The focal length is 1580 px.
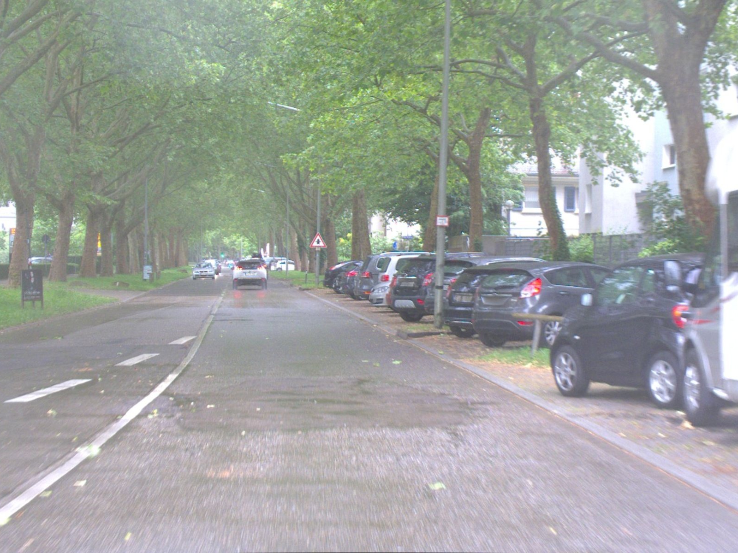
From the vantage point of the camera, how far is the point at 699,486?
1087 cm

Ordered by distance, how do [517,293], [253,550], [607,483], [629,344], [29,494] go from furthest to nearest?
[517,293], [629,344], [607,483], [29,494], [253,550]

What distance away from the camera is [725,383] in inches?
548

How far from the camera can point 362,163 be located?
7242cm

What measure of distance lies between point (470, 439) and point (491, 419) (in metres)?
1.76

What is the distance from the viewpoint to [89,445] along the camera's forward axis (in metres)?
13.4

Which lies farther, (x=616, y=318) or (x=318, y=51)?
(x=318, y=51)

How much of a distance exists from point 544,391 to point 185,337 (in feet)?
47.9

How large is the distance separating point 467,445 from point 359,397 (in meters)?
4.24

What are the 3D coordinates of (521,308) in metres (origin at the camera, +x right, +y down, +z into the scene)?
(2.50, 0.52, 25.85)

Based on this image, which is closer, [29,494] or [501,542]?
[501,542]

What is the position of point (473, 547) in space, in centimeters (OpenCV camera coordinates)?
(57, 148, 866)

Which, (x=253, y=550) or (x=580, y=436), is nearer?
(x=253, y=550)

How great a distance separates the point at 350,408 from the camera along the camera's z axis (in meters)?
16.1

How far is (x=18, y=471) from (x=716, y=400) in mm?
6143

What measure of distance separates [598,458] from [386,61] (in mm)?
25944

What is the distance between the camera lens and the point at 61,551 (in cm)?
844

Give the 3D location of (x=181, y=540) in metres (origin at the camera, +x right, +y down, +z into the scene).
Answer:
(-1.04, 1.45, 8.75)

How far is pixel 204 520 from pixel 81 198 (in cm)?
6869

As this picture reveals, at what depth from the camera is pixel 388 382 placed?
20.2 m

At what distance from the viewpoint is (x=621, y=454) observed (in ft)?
40.8

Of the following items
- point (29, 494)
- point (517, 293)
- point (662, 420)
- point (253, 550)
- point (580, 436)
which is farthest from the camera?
point (517, 293)

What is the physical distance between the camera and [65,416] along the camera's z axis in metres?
15.8
